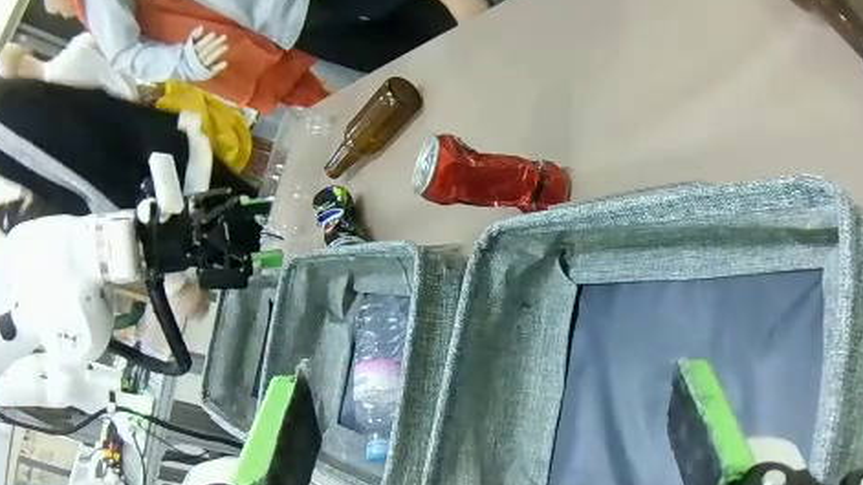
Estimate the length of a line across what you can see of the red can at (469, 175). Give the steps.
Physical size: about 12.8 cm
Opposite edges: (416, 161), (563, 201)
Size in pixels = sqrt((563 - 416)^2 + (201 - 161)^2) = 152 px
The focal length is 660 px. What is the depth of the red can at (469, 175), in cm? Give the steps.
Depth = focal length * physical size / size in pixels = 660 * 12.8 / 152 = 55.6 cm
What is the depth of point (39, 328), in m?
0.645
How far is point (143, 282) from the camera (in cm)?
70.4
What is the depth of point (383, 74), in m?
0.981
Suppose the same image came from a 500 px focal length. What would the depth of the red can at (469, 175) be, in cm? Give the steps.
Depth = focal length * physical size / size in pixels = 500 * 12.8 / 152 = 42.1 cm
